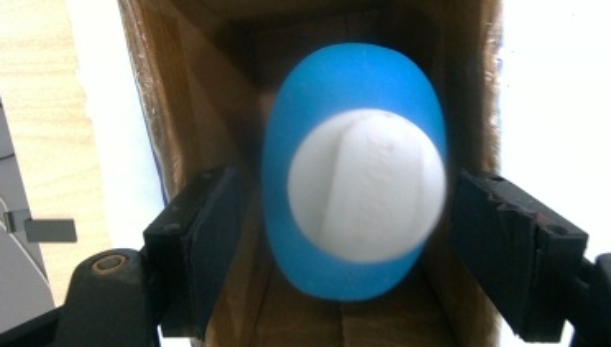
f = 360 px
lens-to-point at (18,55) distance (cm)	28
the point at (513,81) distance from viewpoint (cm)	25
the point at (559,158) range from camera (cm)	26
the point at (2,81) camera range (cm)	29
